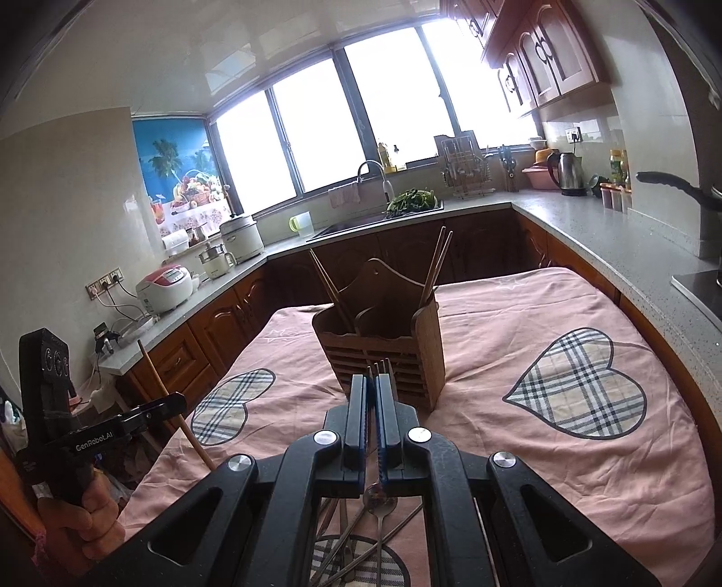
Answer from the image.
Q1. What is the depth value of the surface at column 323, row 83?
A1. Maybe 1.66 metres.

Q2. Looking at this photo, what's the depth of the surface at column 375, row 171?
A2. The depth is 1.77 metres.

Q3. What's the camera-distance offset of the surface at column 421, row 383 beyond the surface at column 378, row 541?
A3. Roughly 0.13 metres farther from the camera.

